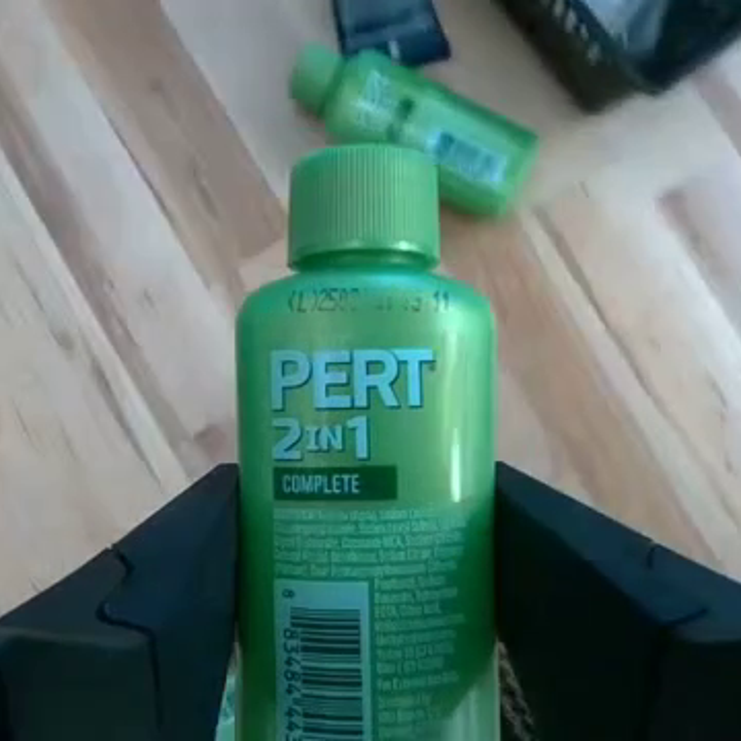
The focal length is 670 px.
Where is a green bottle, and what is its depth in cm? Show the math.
Pixel: (367, 404)
Edge pixels: (240, 444), (493, 443)
Apparent size = sqrt((493 - 240)^2 + (444 - 443)^2) = 253 px
True size ≈ 3.4 cm
Distance = focal length * true size / apparent size = 670 * 3.4 / 253 = 9.0 cm
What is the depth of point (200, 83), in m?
0.275
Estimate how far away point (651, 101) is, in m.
0.277
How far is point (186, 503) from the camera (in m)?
0.087
